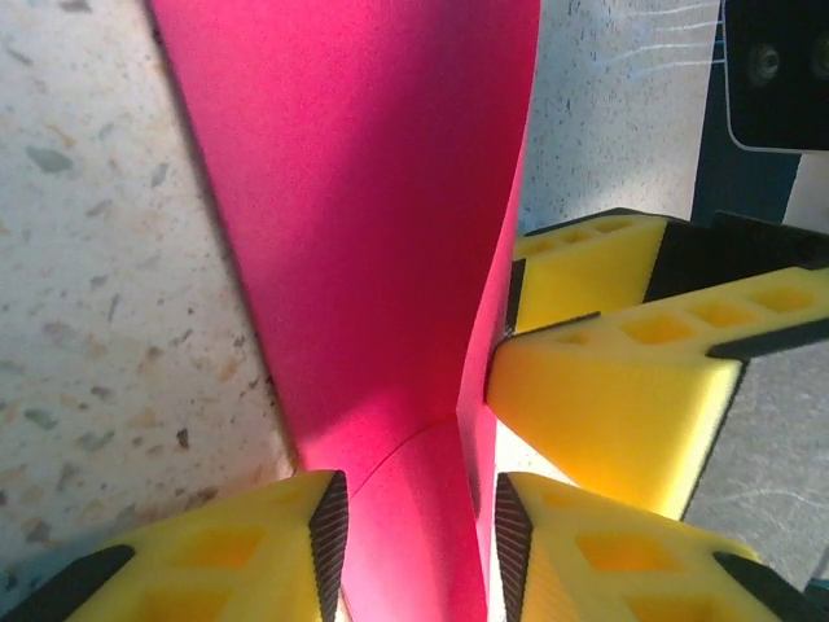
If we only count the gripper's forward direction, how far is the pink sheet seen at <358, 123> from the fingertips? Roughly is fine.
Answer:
~1 in
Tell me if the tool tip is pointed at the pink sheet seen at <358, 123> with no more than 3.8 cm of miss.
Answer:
no
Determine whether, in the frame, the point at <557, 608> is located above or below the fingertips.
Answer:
below
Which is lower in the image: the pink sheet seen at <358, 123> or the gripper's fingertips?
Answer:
the gripper's fingertips
